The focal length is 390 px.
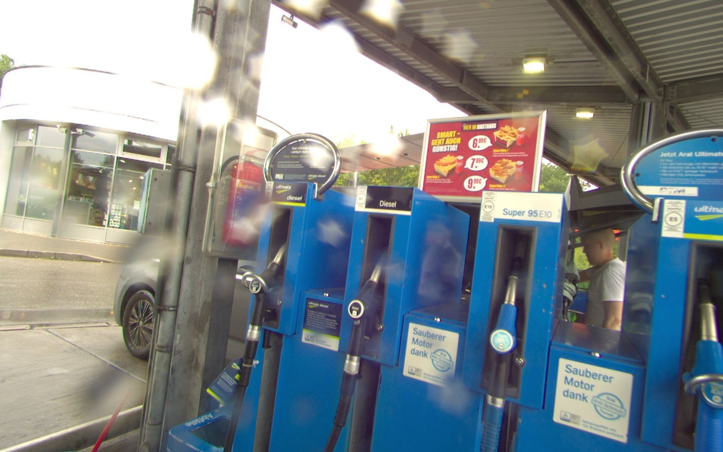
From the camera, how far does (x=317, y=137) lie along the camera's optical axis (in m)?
1.43

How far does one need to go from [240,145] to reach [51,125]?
15339 millimetres

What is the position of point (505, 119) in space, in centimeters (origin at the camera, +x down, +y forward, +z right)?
(-36, 137, 50)

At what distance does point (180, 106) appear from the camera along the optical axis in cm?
215

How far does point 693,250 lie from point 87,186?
20.7 m

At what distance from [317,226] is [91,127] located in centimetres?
1511

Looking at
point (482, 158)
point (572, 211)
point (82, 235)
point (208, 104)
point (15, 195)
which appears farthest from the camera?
point (15, 195)

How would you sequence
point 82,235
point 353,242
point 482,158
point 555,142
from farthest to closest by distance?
point 82,235 → point 353,242 → point 482,158 → point 555,142

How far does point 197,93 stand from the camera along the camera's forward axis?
1996 millimetres

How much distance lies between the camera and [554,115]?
124cm

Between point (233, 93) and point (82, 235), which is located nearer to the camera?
point (233, 93)

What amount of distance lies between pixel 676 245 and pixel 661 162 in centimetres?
768

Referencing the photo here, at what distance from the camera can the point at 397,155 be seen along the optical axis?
14.0 meters

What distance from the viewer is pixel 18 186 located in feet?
46.2

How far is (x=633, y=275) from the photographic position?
130 cm

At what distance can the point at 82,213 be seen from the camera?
13.4 metres

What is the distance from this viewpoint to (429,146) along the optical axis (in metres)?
1.35

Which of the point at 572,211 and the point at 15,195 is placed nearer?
the point at 572,211

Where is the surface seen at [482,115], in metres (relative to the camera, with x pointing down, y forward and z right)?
(-0.37, 1.38, 0.43)

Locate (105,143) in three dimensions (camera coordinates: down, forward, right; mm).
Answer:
(-3133, 15240, -10107)

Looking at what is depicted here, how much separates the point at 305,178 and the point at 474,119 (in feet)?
2.11

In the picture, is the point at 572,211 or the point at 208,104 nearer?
the point at 572,211

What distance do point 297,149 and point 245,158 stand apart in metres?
0.58
